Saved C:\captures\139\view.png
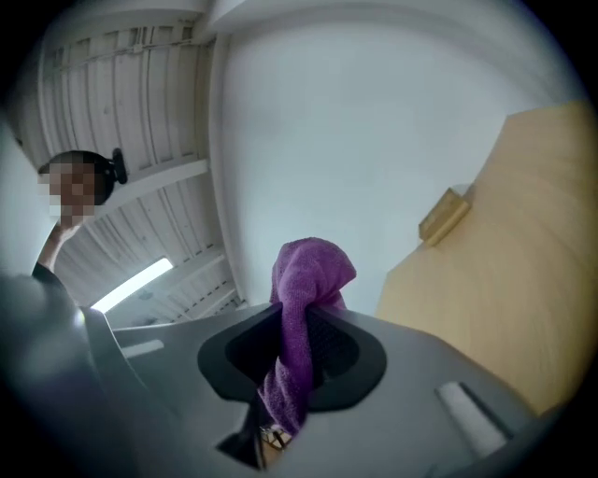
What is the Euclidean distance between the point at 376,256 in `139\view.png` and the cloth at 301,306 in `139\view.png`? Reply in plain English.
Between the point at 376,256 in `139\view.png` and the cloth at 301,306 in `139\view.png`, the distance is 78.4 cm.
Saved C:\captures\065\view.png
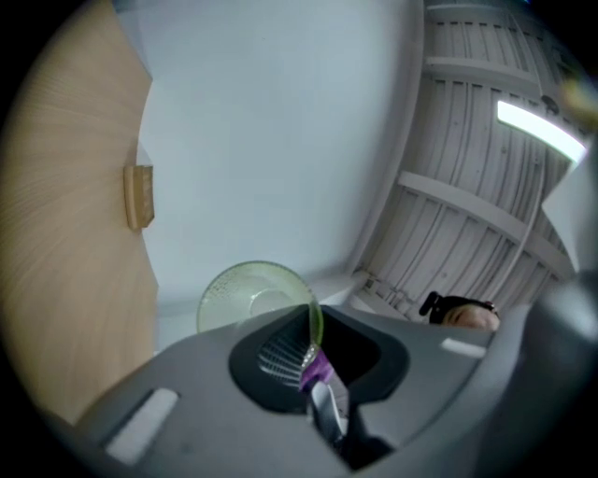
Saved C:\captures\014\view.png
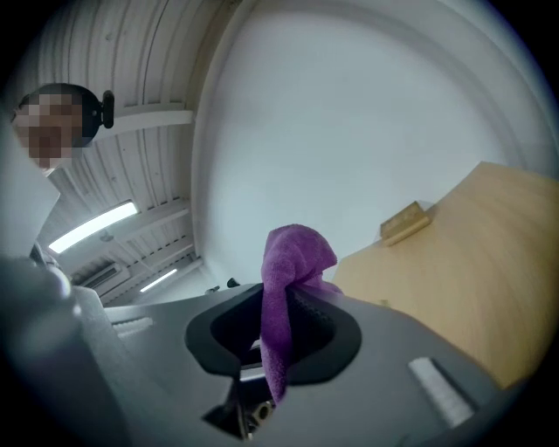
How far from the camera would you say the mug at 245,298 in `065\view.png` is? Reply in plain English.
The mug at 245,298 in `065\view.png` lies at roughly 11.6 cm from the camera.
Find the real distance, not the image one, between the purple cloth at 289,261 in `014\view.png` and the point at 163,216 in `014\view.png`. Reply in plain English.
In the real scene, the purple cloth at 289,261 in `014\view.png` and the point at 163,216 in `014\view.png` are separated by 254.9 cm, point to point.
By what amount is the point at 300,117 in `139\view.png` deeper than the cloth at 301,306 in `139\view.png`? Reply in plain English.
Along the viewing axis, the point at 300,117 in `139\view.png` lies beyond the cloth at 301,306 in `139\view.png` by 52.5 cm.
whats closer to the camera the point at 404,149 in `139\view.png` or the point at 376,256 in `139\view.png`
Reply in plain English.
Between the point at 404,149 in `139\view.png` and the point at 376,256 in `139\view.png`, the one closer to the camera is the point at 404,149 in `139\view.png`.
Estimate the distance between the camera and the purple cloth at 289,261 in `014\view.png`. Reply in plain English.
The purple cloth at 289,261 in `014\view.png` is at a depth of 9.8 cm.
